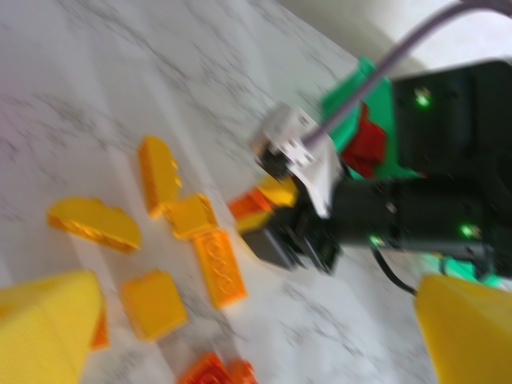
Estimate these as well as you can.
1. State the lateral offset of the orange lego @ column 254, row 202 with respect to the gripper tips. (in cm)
0.5 left
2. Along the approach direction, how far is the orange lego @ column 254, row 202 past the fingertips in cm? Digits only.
20.2
